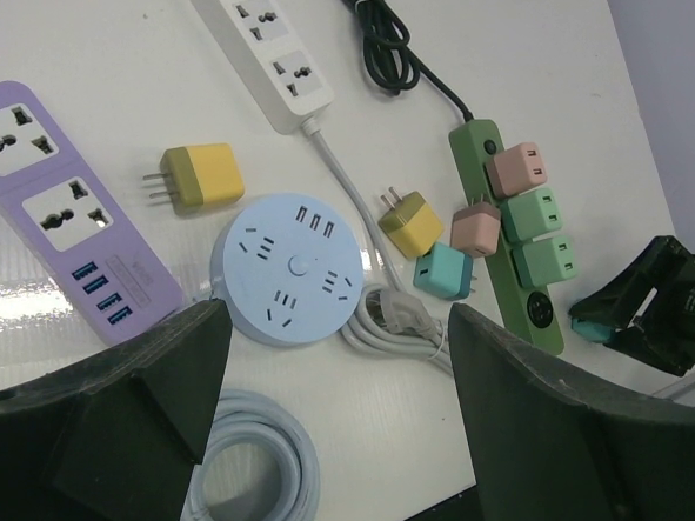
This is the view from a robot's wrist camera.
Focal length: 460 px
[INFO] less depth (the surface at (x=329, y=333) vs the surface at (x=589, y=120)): surface at (x=329, y=333)
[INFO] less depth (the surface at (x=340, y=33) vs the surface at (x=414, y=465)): surface at (x=414, y=465)
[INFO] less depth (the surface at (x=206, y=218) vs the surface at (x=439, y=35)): surface at (x=206, y=218)
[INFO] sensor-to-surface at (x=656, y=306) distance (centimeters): 42.1
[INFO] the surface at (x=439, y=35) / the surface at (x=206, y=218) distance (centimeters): 34.5
